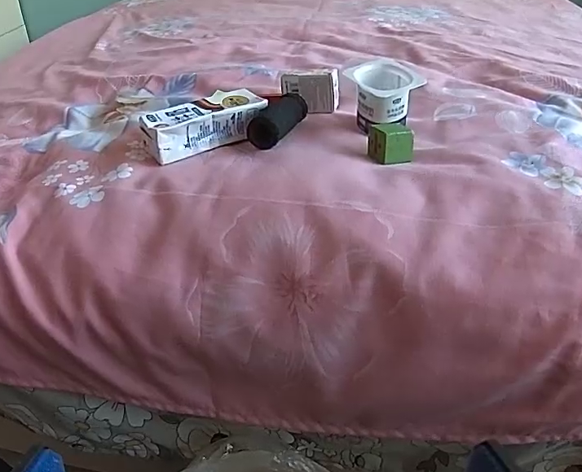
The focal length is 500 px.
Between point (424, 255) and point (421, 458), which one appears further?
point (421, 458)

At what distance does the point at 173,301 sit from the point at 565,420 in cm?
31.2

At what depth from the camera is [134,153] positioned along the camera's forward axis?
461mm

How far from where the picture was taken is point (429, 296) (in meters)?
0.320

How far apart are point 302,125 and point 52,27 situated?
2.594 metres

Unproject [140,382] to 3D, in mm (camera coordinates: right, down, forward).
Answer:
(-122, 117, 380)

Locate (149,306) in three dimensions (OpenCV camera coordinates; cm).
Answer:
(-10.3, 5.0, 35.2)

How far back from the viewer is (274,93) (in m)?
0.592

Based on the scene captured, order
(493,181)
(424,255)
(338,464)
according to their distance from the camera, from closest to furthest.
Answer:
(424,255) < (493,181) < (338,464)

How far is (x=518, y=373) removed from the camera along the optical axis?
0.313 meters

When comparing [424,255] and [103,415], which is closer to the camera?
[424,255]

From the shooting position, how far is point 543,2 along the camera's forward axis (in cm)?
133.6

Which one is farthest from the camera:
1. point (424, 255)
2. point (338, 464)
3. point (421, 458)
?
point (338, 464)

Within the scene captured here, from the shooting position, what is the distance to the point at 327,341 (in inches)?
13.29

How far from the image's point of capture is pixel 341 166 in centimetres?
40.2

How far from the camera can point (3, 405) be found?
45.5cm

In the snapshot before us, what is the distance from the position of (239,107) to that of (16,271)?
25.0cm

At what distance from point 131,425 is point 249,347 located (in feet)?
0.645

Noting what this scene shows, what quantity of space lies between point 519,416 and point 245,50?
67.3 cm

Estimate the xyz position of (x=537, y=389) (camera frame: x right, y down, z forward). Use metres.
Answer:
(0.179, 0.103, 0.315)

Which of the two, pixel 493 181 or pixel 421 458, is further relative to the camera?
pixel 421 458

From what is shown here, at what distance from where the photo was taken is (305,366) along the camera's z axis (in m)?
0.344

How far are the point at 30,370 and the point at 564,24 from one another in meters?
1.299
